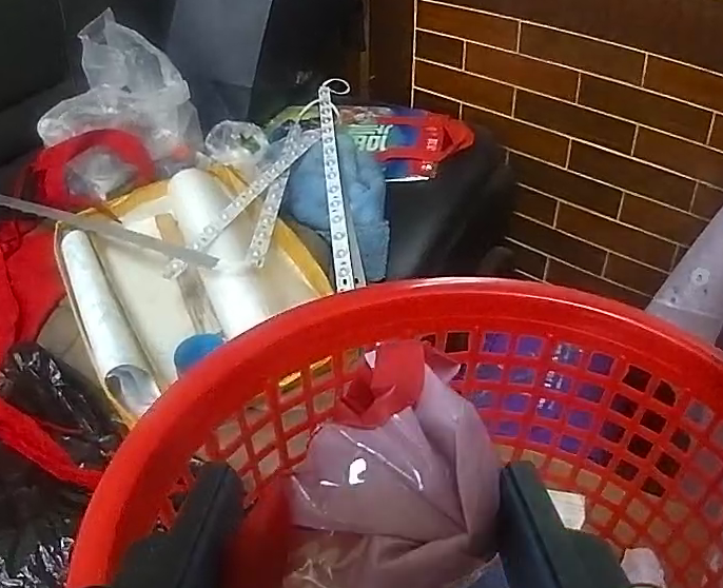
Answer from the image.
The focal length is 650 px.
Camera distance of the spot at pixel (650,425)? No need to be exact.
around 21 cm
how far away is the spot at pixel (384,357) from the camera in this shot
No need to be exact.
around 12 cm
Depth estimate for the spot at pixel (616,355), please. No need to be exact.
around 20 cm
